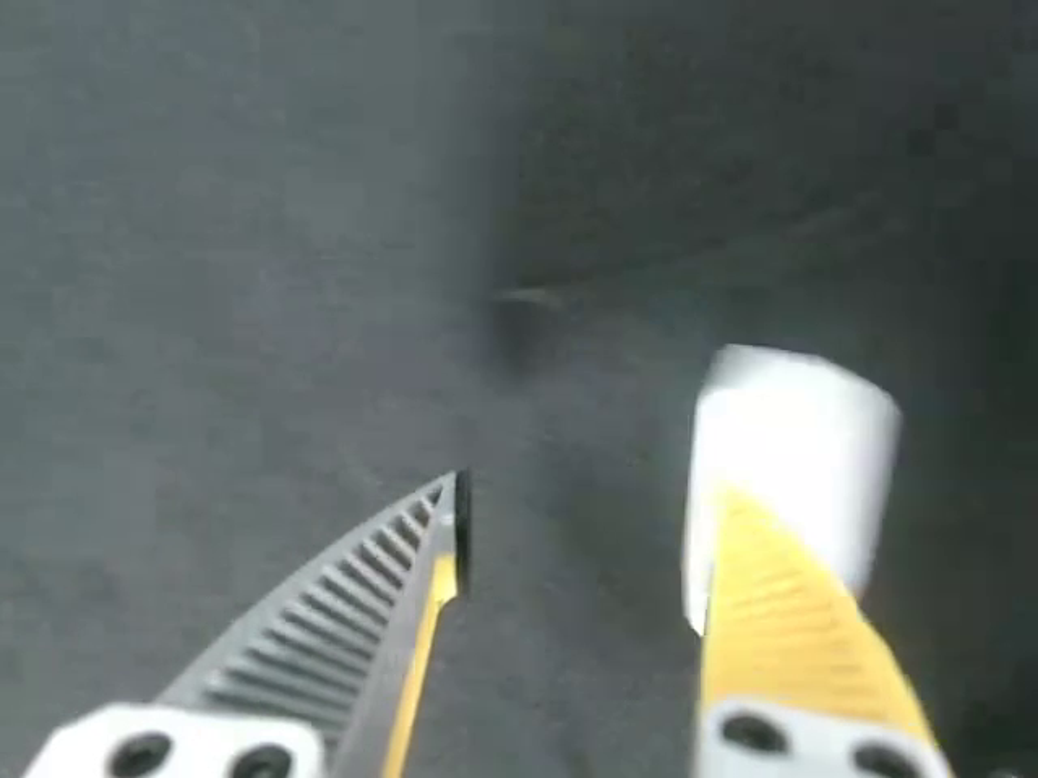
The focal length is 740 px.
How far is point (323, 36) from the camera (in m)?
0.106
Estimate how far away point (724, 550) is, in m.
0.104
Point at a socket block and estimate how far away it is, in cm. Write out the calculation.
Pixel: (803, 436)
Edges: (690, 484), (885, 510)
Apparent size = √((885 - 690)² + (510 - 484)²) = 197 px
True size ≈ 3.6 cm
Depth = focal length · true size / apparent size = 740 · 3.6 / 197 = 13.5 cm
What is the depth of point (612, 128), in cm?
11.0
